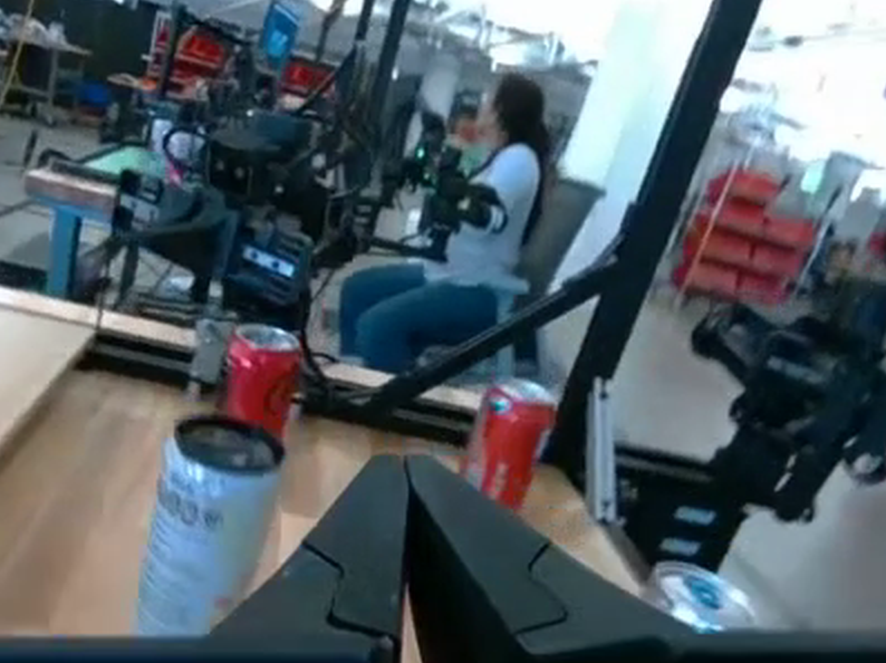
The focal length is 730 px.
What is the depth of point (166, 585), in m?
0.333
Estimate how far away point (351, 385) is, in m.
0.834
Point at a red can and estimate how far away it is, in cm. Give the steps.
Location: (521, 405)
Edges: (474, 427), (539, 451)
Span in the image = √((539 - 474)² + (451 - 427)²) = 69 px
True span ≈ 5.9 cm
Depth = focal length · true span / span in the image = 730 · 5.9 / 69 = 62.4 cm
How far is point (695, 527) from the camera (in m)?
0.838
